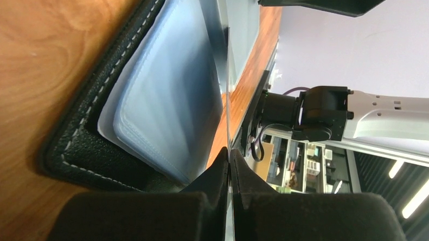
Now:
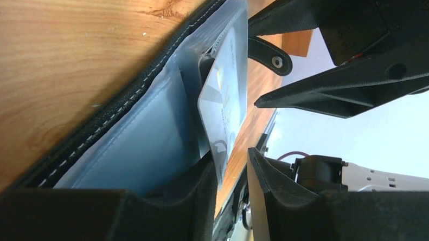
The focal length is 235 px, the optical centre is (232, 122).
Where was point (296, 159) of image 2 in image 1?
[301, 92]
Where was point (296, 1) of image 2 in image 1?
out of view
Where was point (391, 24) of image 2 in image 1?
out of view
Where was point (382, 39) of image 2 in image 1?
out of view
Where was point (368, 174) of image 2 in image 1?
[374, 99]
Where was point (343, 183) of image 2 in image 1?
[349, 110]
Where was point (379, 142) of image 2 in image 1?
[381, 73]
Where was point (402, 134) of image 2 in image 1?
[405, 63]
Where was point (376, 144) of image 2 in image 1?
[378, 76]
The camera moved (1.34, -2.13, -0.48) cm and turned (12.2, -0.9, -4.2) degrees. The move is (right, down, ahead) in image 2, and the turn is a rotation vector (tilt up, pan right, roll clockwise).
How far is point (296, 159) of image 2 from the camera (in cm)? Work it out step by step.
In image 1: (301, 92)
Lens distortion: small
Without the rotation = (301, 92) rotated by (-12.2, 0.9, 4.2) degrees = (305, 147)
Shift in y = 147 - 159 = -12 px
Pixels from centre = 147 - 122 = 25 px
Depth = (focal length * move down - pixels from centre * move ahead) / shift = (235 * (-2.13) - 25 * (-0.48)) / (-12) = (-500.55 - (-12)) / (-12) = -488.55 / (-12) = 40.7 cm
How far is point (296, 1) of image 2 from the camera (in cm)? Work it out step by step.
In image 1: out of view, so can't triangulate
Depth by eye: about 15.4 cm
